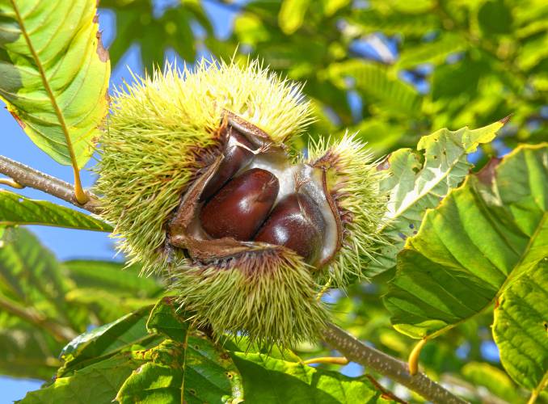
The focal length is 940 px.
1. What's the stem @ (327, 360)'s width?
0.002 meters
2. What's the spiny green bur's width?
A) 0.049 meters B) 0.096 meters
B)
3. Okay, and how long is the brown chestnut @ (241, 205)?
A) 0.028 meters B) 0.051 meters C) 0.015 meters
A)
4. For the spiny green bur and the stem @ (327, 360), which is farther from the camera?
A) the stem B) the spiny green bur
A)
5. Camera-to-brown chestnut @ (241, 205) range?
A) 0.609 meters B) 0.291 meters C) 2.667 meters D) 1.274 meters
B)
